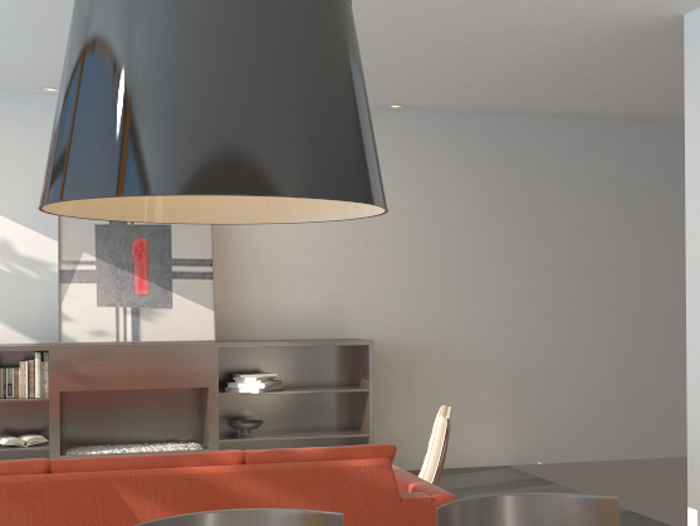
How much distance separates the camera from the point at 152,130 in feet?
5.28

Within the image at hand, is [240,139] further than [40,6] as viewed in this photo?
No

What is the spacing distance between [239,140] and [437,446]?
15.4 ft

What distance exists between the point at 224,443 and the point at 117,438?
1.02 m

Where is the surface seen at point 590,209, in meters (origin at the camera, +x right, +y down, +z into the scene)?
(2.20, -0.49, 10.17)

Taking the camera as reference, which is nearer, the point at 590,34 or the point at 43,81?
the point at 590,34

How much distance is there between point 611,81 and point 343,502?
5011 millimetres

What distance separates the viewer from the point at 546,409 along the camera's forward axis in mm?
9991

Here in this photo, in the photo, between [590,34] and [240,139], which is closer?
[240,139]

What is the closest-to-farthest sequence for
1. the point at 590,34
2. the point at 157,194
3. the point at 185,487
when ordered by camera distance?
the point at 157,194 → the point at 185,487 → the point at 590,34

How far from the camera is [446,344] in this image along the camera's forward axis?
9796mm

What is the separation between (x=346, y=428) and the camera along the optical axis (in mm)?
9350

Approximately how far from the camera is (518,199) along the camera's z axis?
32.8 feet

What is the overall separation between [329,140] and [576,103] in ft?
26.6

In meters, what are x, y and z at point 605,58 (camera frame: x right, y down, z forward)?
(1.77, -1.42, 7.73)

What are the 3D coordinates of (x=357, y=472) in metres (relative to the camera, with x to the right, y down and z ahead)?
(0.03, 0.87, 4.59)

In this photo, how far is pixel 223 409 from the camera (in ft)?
30.1

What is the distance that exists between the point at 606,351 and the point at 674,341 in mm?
706

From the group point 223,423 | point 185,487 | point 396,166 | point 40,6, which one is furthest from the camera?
point 396,166

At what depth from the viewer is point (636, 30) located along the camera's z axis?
6.95 meters

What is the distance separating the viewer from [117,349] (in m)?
8.47

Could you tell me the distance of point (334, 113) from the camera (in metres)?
1.70

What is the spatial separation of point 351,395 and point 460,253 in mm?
1610
